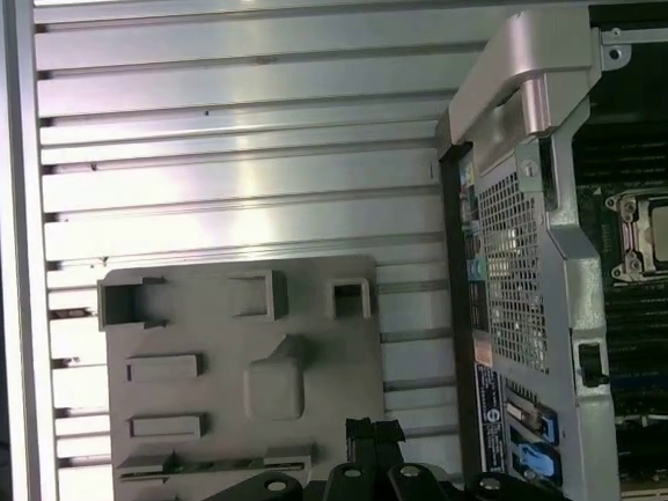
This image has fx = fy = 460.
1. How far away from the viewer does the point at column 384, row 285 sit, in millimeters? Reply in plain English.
The point at column 384, row 285 sits 373 mm from the camera.
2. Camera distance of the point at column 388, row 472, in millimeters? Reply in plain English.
Seen from the camera, the point at column 388, row 472 lies at a depth of 115 mm.
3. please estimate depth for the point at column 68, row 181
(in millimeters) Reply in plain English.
The z-distance from the camera to the point at column 68, row 181 is 380 mm.
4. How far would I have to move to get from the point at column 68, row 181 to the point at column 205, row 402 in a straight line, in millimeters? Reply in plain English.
A string stretched from the point at column 68, row 181 to the point at column 205, row 402 would measure 212 mm.
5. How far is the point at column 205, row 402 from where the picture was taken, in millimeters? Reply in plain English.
The distance from the camera to the point at column 205, row 402 is 359 mm.
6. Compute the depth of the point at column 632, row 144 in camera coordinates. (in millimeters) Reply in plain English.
Relative to the camera, the point at column 632, row 144 sits at a depth of 359 mm.
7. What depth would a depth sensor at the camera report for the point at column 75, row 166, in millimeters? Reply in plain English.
The camera sees the point at column 75, row 166 at a depth of 383 mm.
